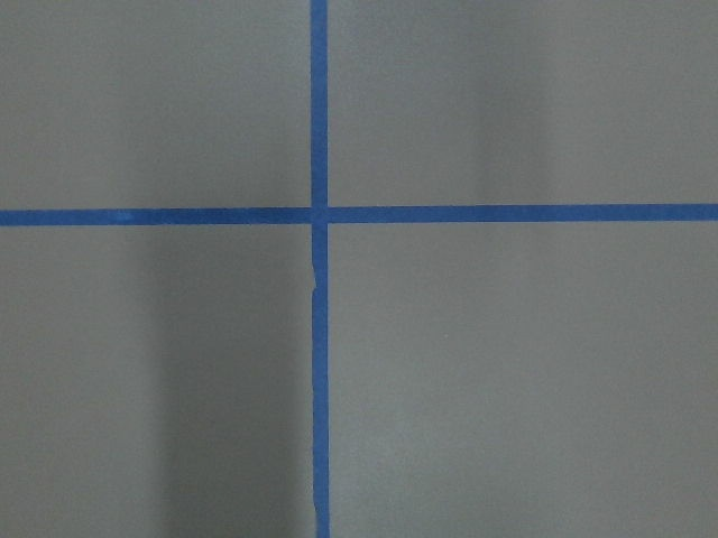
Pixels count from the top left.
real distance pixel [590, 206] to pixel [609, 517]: 19cm
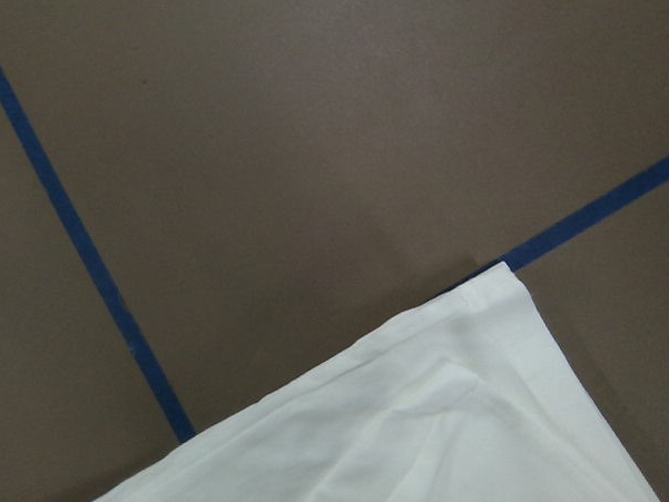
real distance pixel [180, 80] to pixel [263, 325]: 14cm
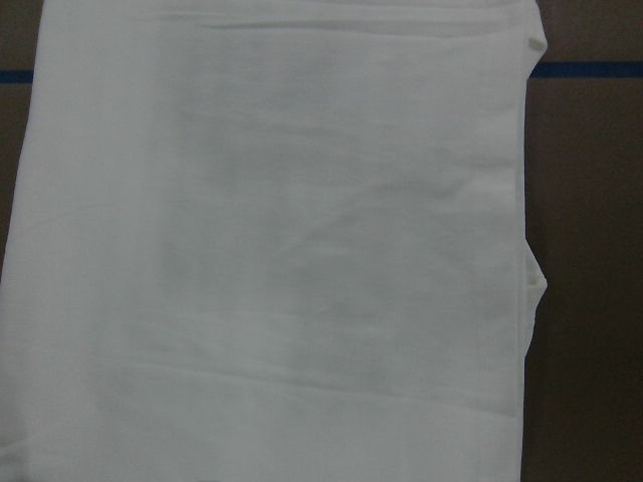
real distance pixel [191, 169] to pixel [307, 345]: 14cm
